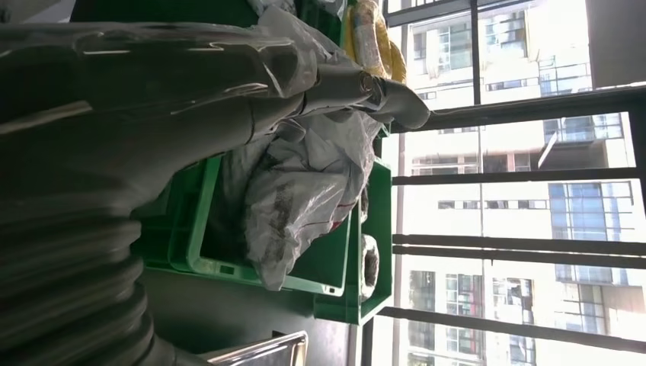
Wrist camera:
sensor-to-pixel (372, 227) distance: 97.9cm
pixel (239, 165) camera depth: 43.1cm
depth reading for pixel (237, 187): 43.3cm
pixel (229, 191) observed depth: 43.3cm
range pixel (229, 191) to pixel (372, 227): 62.0cm
